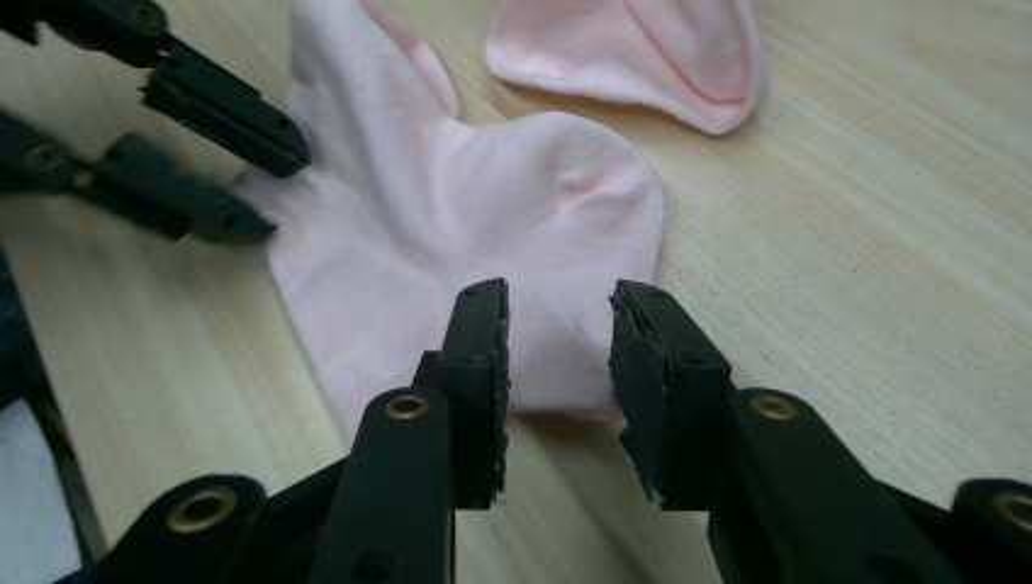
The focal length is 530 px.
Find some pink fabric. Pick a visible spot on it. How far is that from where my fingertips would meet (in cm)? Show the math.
Where the fingertips would meet: at (556, 322), depth ≈ 11.2 cm
Pink fabric: at (668, 54), depth ≈ 15.0 cm
Forward = object depth - fingertip depth = 15.0 - 11.2 = 3.8 cm
Right of the fingertips ≈ 3.5 cm
Down from the fingertips ≈ -7.4 cm
Total distance = sqrt(forward^2 + right^2 + down^2) = sqrt(3.8^2 + 3.5^2 + (-7.4)^2) = 9.0 cm
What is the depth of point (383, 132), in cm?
12.8
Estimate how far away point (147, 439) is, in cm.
13.6
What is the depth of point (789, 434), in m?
0.062
